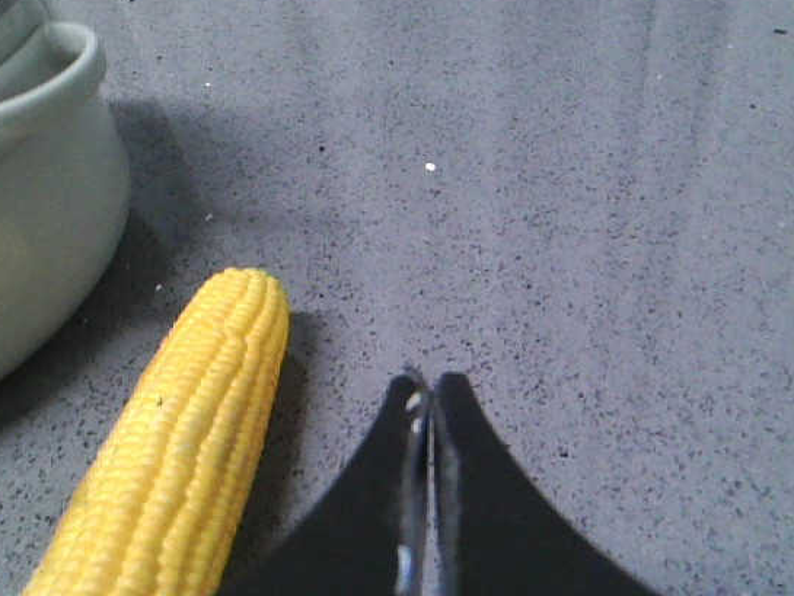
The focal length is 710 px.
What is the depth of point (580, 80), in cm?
45.7
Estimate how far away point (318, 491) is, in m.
0.251
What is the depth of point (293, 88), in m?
0.472
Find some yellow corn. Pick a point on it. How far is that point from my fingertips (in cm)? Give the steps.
Where the fingertips would meet: pixel (432, 424), depth ≈ 11.7 cm
Yellow corn: pixel (149, 523), depth ≈ 19.6 cm
Forward = object depth − fingertip depth = 19.6 − 11.7 = 7.9 cm
Right of the fingertips ≈ -7.7 cm
Down from the fingertips ≈ 4.8 cm
Distance = √(forward² + right² + down²) = √(7.9² + (-7.7)² + 4.8²) = 12.0 cm
